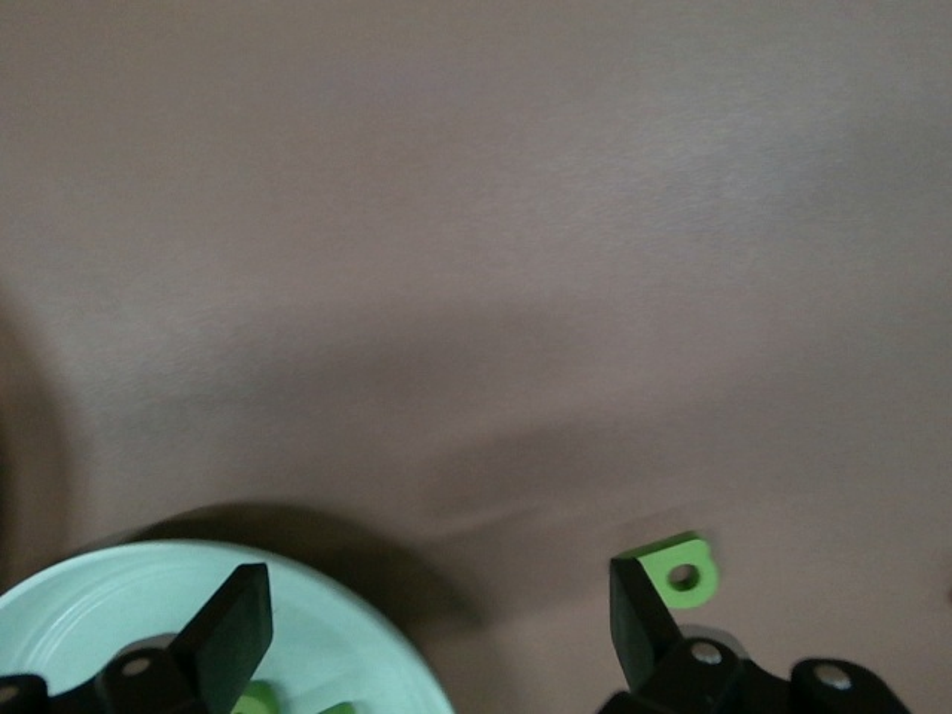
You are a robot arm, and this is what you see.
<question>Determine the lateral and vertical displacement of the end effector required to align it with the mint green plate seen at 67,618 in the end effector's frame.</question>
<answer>To line the gripper up with the mint green plate seen at 67,618 in its own frame, it should move 14.0 centimeters left and 4.0 centimeters down.</answer>
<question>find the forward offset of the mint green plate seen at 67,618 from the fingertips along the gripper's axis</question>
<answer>The forward offset of the mint green plate seen at 67,618 from the gripper's fingertips along the gripper's axis is 4.3 centimeters.</answer>
